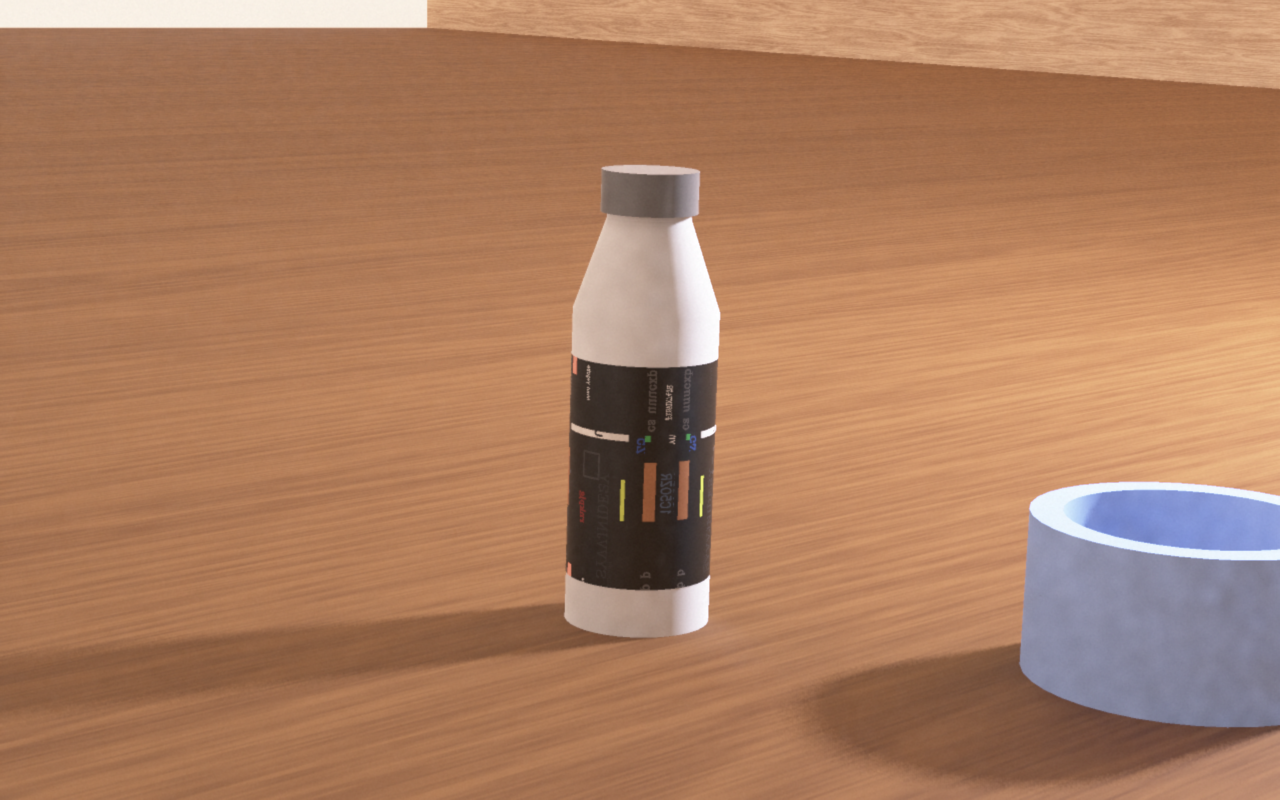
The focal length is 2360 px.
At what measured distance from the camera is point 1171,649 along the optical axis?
65.5 centimetres

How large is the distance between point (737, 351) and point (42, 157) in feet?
3.733

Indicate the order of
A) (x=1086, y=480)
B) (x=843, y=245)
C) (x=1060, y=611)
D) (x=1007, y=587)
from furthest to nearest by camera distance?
(x=843, y=245), (x=1086, y=480), (x=1007, y=587), (x=1060, y=611)

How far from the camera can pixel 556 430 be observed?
1030 mm

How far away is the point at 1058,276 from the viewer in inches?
62.56

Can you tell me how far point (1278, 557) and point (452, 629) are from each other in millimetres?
247

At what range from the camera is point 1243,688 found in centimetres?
65.5

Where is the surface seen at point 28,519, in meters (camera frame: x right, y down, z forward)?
(-0.219, 0.043, 0.845)

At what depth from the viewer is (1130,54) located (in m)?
4.411

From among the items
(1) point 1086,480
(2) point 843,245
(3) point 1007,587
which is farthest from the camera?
(2) point 843,245

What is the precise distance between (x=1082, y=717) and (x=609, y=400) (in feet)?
0.552

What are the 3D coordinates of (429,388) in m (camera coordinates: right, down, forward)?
(-0.100, -0.005, 1.117)

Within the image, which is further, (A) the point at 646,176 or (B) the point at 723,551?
(B) the point at 723,551

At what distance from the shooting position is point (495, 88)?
11.371ft

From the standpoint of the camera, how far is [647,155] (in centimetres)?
242.1

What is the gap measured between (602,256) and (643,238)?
1.5 cm

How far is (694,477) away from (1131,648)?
0.470 feet

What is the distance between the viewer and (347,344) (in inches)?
48.49

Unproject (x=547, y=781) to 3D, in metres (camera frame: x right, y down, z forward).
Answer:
(-0.023, 0.097, 0.597)

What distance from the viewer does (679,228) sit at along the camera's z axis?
2.339ft

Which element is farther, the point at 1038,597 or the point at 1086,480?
the point at 1086,480

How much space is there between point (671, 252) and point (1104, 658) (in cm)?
17.5
